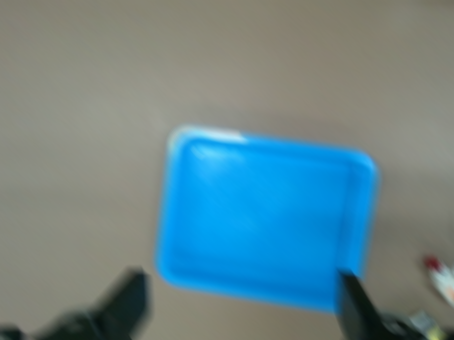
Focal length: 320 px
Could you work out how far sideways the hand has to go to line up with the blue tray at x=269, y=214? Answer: right by 0.8 inches
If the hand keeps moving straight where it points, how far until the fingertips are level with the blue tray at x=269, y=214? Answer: 15.1 inches
